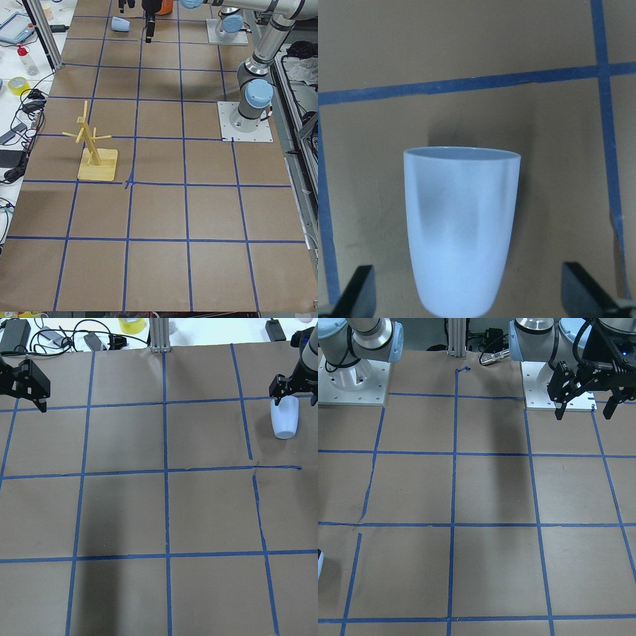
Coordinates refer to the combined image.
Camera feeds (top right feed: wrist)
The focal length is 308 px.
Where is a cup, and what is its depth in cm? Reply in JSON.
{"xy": [462, 224], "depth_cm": 18.6}
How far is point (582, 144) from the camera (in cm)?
25.1
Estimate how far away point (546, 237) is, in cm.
25.3
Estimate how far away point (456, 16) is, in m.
0.245
